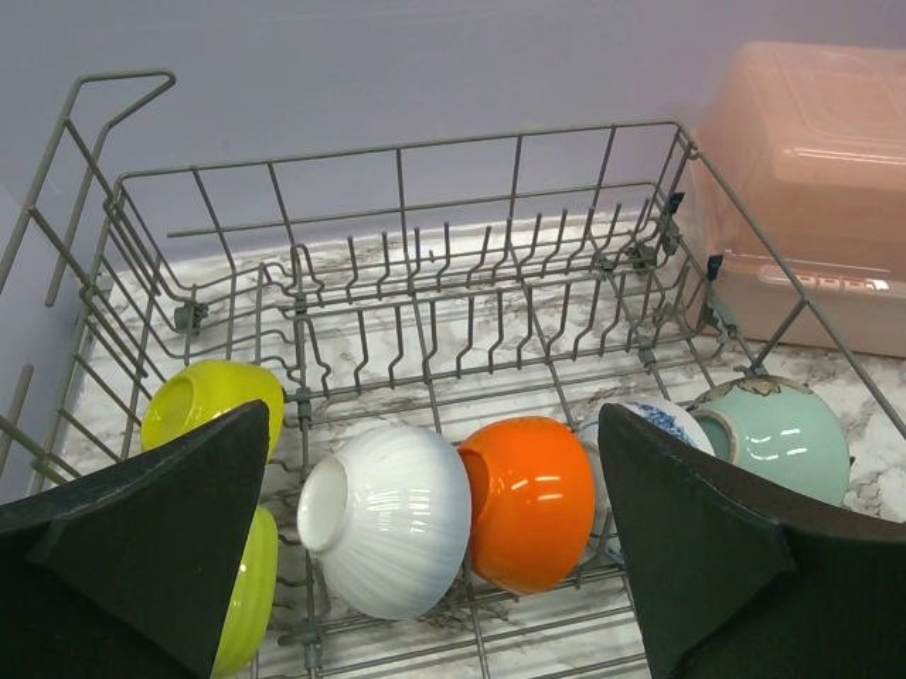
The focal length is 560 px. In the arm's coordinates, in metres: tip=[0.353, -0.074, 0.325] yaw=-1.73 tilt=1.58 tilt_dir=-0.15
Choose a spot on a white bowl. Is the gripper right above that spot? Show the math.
White bowl: pixel (385, 505)
Where the gripper would land: (441, 658)
Error right in the picture ≈ -0.031 m
Error up in the picture ≈ 0.048 m
Picture right, in the arm's axes = (cos(yaw), sin(yaw)) = (cos(-1.73), sin(-1.73)) = (-0.159, -0.987)
Picture up, in the arm's axes = (-sin(yaw), cos(yaw)) = (0.987, -0.159)
Move = error right · picture right + error up · picture up = -0.031 · (-0.159, -0.987) + 0.048 · (0.987, -0.159) = (0.052, 0.023) m
Target = tip + move = (0.353, -0.074) + (0.052, 0.023) = (0.405, -0.051) m
Distance to move = √(0.052² + 0.023²) = 0.057 m
Lined up (within 0.02 m)? 0.057 ≥ 0.02, so no
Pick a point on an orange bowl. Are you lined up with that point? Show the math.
Orange bowl: pixel (527, 463)
Where the gripper would land: (441, 658)
Error right in the picture ≈ 0.051 m
Error up in the picture ≈ 0.081 m
Picture right, in the arm's axes = (cos(yaw), sin(yaw)) = (cos(-1.73), sin(-1.73)) = (-0.159, -0.987)
Picture up, in the arm's axes = (-sin(yaw), cos(yaw)) = (0.987, -0.159)
Move = error right · picture right + error up · picture up = 0.051 · (-0.159, -0.987) + 0.081 · (0.987, -0.159) = (0.072, -0.063) m
Target = tip + move = (0.353, -0.074) + (0.072, -0.063) = (0.425, -0.137) m
Distance to move = √(0.072² + (-0.063)²) = 0.096 m
Lined up (within 0.02 m)? 0.096 ≥ 0.02, so no
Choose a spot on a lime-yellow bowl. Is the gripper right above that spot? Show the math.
Lime-yellow bowl: pixel (205, 389)
Where the gripper would land: (441, 658)
Error right in the picture ≈ -0.162 m
Error up in the picture ≈ 0.136 m
Picture right, in the arm's axes = (cos(yaw), sin(yaw)) = (cos(-1.73), sin(-1.73)) = (-0.159, -0.987)
Picture up, in the arm's axes = (-sin(yaw), cos(yaw)) = (0.987, -0.159)
Move = error right · picture right + error up · picture up = -0.162 · (-0.159, -0.987) + 0.136 · (0.987, -0.159) = (0.160, 0.138) m
Target = tip + move = (0.353, -0.074) + (0.160, 0.138) = (0.513, 0.064) m
Distance to move = √(0.160² + 0.138²) = 0.211 m
Lined up (within 0.02 m)? 0.211 ≥ 0.02, so no
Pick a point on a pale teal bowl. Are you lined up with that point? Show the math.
Pale teal bowl: pixel (772, 427)
Where the gripper would land: (441, 658)
Error right in the picture ≈ 0.207 m
Error up in the picture ≈ 0.104 m
Picture right, in the arm's axes = (cos(yaw), sin(yaw)) = (cos(-1.73), sin(-1.73)) = (-0.159, -0.987)
Picture up, in the arm's axes = (-sin(yaw), cos(yaw)) = (0.987, -0.159)
Move = error right · picture right + error up · picture up = 0.207 · (-0.159, -0.987) + 0.104 · (0.987, -0.159) = (0.070, -0.221) m
Target = tip + move = (0.353, -0.074) + (0.070, -0.221) = (0.423, -0.295) m
Distance to move = √(0.070² + (-0.221)²) = 0.232 m
Lined up (within 0.02 m)? 0.232 ≥ 0.02, so no
